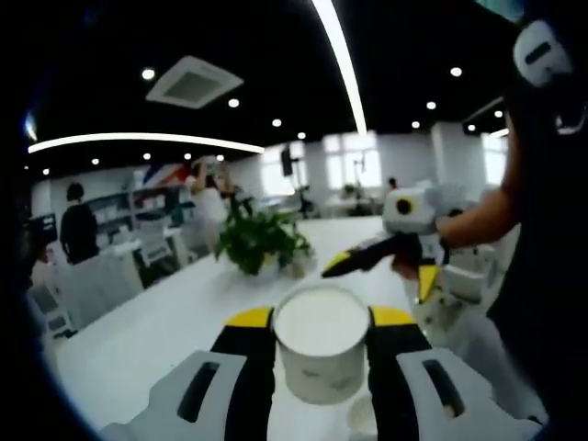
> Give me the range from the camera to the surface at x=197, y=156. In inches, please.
Its depth is about 208.6 in.
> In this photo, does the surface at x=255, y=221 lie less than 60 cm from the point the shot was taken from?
No.
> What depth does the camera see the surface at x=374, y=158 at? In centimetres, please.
That's 520.6 cm.
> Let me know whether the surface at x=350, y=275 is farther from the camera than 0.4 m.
Yes.
